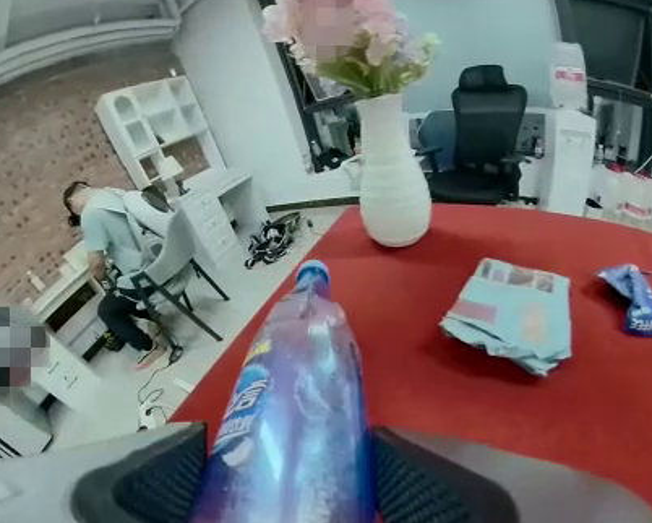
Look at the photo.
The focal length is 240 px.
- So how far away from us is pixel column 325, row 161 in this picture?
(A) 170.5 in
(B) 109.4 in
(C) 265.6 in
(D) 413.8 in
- (B) 109.4 in
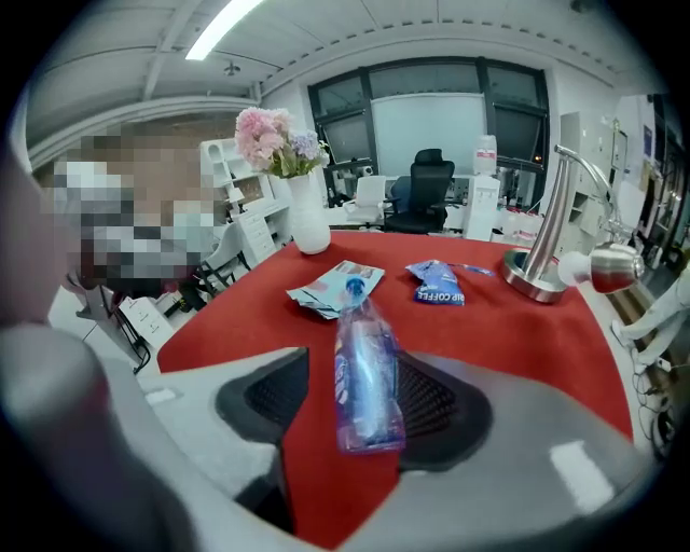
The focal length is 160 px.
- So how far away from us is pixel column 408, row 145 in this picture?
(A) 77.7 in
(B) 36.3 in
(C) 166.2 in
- (A) 77.7 in
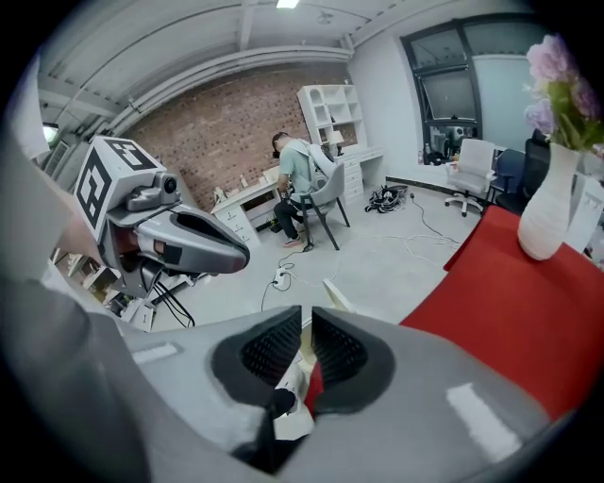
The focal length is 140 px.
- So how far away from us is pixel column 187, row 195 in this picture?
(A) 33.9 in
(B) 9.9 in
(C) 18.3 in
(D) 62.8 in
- (D) 62.8 in
